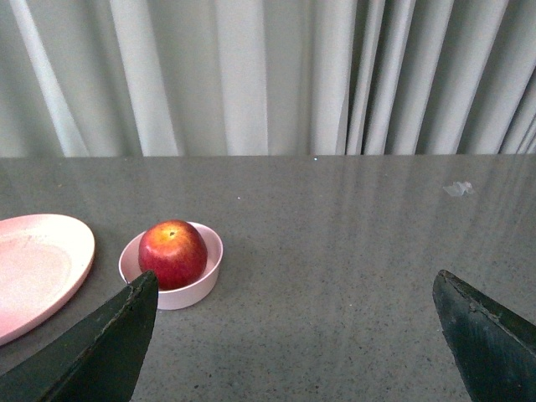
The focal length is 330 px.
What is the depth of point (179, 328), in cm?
35.1
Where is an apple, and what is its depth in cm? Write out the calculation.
Position in the image: (172, 250)
Edges: (139, 262), (205, 246)
Size in pixels = √((205 − 139)² + (262 − 246)²) = 68 px
Actual size ≈ 7.4 cm
Distance from the camera = focal length × actual size ÷ size in pixels = 330 × 7.4 ÷ 68 = 35.9 cm
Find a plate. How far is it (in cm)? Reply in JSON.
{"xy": [47, 249], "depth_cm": 45.3}
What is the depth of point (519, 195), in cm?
57.8
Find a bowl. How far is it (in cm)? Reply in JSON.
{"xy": [181, 297], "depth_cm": 35.4}
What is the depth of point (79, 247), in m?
0.449
